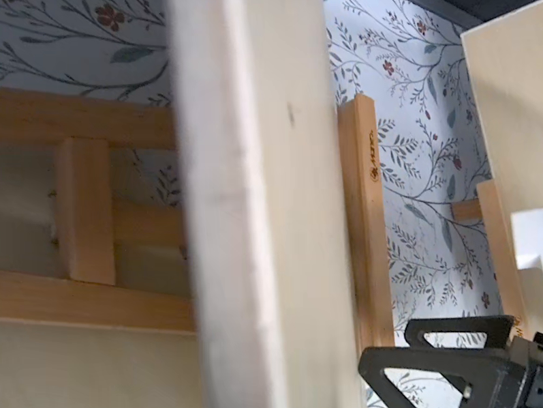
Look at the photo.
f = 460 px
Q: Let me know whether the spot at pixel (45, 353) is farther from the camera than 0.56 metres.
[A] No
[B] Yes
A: [A] No
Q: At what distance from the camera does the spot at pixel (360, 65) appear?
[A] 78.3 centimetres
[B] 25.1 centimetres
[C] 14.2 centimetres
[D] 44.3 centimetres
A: [D] 44.3 centimetres
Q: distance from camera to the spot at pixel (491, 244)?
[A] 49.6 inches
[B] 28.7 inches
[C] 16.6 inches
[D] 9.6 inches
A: [C] 16.6 inches
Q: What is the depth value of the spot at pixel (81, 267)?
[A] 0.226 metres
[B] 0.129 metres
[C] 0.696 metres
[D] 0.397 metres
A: [A] 0.226 metres
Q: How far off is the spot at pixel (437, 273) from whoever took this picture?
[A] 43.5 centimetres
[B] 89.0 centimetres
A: [A] 43.5 centimetres
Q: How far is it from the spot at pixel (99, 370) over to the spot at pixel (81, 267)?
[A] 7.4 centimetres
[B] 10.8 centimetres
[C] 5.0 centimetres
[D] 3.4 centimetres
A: [C] 5.0 centimetres
